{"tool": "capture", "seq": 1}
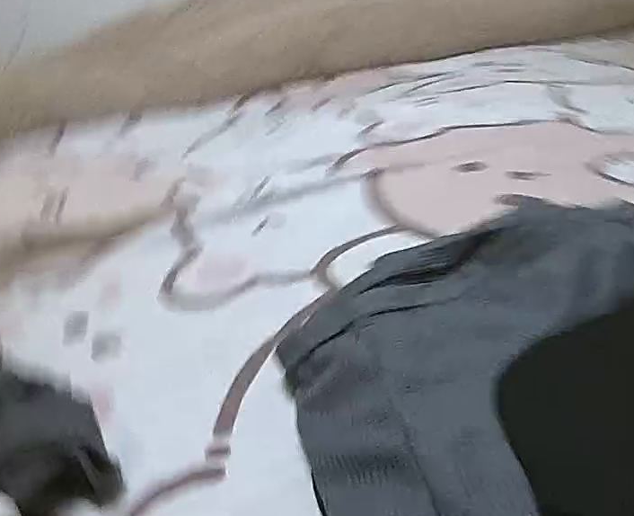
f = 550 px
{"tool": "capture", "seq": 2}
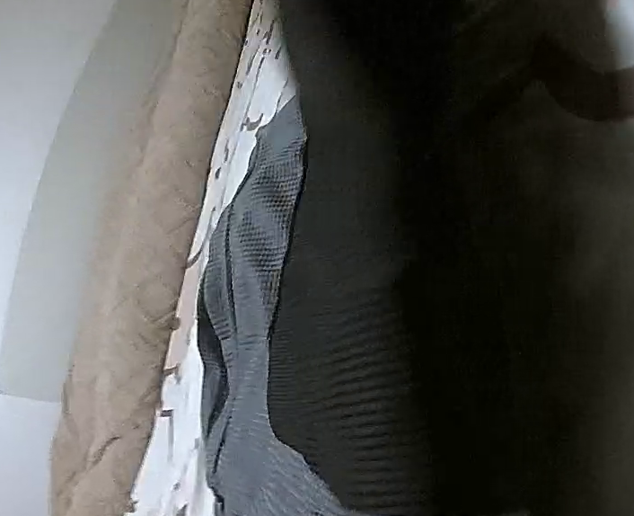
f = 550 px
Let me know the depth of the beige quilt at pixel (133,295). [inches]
roughly 37.8 inches
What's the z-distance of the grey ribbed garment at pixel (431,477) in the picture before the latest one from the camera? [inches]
roughly 7.2 inches
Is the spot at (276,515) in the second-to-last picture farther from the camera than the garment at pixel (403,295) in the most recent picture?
yes
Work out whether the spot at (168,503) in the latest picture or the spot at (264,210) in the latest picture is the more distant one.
the spot at (168,503) in the latest picture
